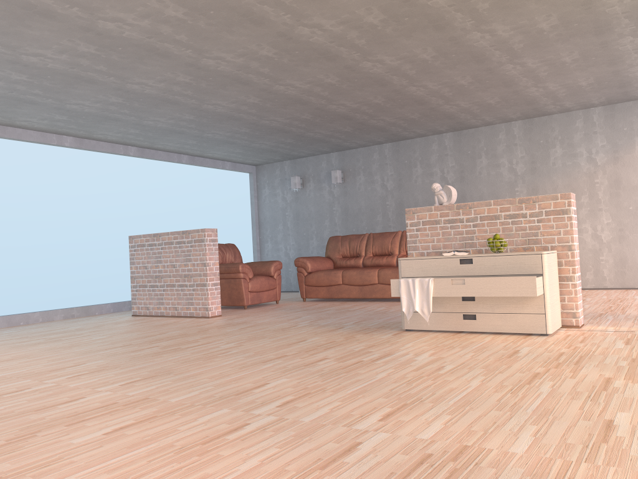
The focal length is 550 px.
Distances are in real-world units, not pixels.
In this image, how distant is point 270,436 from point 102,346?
10.1 feet

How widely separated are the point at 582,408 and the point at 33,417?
7.90 ft

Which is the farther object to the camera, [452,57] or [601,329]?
[452,57]

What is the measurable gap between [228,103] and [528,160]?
4389mm

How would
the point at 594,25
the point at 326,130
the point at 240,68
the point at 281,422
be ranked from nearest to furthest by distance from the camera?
the point at 281,422
the point at 594,25
the point at 240,68
the point at 326,130

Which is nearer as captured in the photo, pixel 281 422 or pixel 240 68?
pixel 281 422

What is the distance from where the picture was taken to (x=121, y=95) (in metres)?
5.84

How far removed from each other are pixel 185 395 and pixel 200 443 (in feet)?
2.61

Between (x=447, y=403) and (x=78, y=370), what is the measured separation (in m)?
2.48

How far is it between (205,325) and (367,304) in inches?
89.2

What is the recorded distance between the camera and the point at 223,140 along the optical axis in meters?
8.34

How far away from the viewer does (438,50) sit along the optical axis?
5015mm

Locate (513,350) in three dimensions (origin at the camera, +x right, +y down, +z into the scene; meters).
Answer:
(1.24, 0.71, 3.53)

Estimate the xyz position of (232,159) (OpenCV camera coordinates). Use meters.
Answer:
(-1.57, -1.44, 10.01)

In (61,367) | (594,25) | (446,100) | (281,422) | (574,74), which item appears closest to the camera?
(281,422)

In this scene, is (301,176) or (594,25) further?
(301,176)

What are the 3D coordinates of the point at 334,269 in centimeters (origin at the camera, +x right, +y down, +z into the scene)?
(23, 42, 793)

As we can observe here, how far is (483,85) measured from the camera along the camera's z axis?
20.3ft

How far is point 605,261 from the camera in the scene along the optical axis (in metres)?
7.45

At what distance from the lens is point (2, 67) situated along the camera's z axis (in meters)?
4.85

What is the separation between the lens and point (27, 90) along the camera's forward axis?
551cm

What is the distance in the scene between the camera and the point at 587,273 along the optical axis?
7.57 m

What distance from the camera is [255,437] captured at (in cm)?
209
